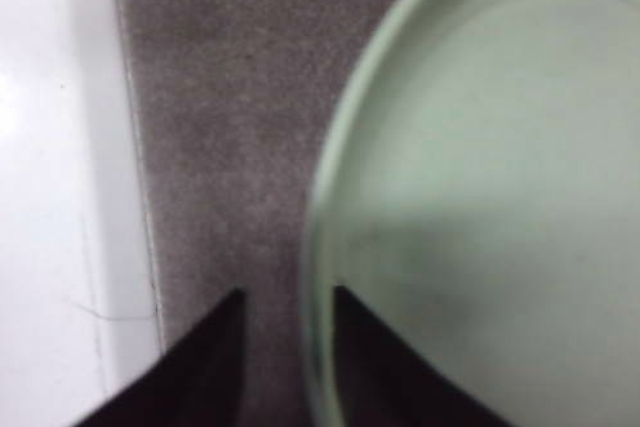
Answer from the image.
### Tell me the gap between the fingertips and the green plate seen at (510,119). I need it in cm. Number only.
10.9

